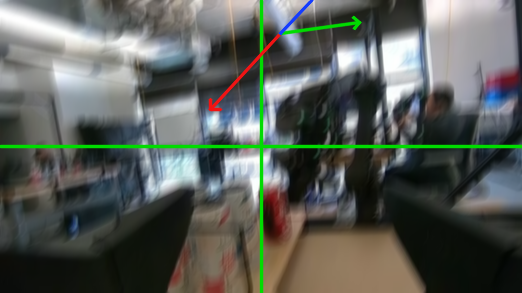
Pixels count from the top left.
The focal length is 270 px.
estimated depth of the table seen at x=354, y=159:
2.2 ft.
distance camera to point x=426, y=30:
13.1 ft.
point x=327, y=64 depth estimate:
15.5 ft.
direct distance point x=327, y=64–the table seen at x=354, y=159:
14.6 ft.
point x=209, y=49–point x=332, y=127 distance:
17.1 ft.
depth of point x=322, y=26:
15.4 ft.
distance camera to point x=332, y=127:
1.8 ft.
